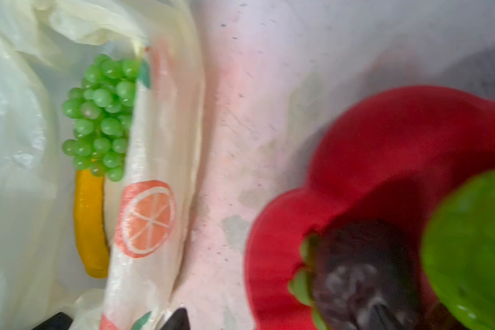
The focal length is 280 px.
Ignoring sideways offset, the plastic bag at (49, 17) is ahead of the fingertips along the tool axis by 19 cm.
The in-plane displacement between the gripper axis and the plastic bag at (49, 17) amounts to 19 cm left and 8 cm up.
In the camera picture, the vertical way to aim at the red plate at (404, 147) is up.
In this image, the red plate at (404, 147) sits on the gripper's right.
